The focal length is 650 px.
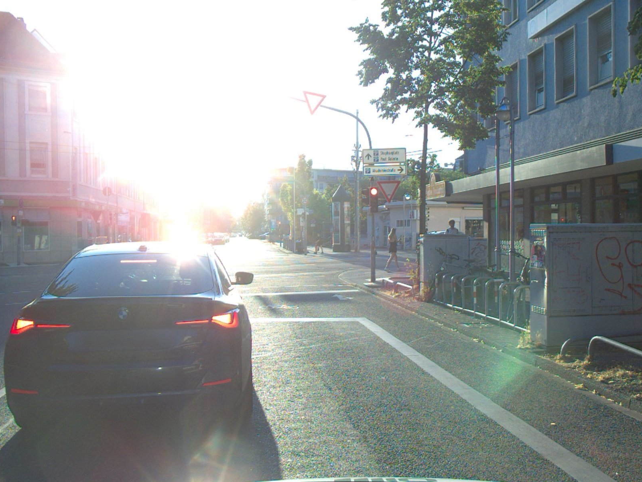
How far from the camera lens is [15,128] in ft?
131

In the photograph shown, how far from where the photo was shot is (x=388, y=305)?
1488 centimetres

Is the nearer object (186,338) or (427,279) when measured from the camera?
(186,338)

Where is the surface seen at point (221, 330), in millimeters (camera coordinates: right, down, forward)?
(-726, 625, 4783)

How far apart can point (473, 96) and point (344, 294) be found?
608cm

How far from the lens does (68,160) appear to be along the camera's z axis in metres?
41.3

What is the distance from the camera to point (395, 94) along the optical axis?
1648 centimetres

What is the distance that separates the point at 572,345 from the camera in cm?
873

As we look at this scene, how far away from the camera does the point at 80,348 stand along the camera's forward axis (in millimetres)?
4594

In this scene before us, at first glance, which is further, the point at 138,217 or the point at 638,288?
the point at 138,217

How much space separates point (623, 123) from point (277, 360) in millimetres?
11276

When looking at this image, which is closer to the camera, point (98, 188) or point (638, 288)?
point (638, 288)

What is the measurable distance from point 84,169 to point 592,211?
1442 inches

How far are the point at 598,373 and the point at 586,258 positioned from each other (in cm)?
217

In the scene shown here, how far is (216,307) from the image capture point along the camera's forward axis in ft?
15.6

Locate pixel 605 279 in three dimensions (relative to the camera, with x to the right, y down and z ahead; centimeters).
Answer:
(393, 51, 878)

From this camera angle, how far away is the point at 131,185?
64009 millimetres

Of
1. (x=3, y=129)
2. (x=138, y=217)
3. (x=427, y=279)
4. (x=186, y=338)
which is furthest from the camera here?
(x=138, y=217)

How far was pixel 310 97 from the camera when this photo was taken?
21.5 metres

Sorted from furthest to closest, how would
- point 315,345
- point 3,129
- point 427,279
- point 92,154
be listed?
point 92,154 → point 3,129 → point 427,279 → point 315,345

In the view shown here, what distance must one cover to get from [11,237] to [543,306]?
3762 centimetres

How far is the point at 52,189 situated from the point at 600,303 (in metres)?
38.2

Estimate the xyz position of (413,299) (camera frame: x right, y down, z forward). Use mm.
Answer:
(2252, 1349, 15580)
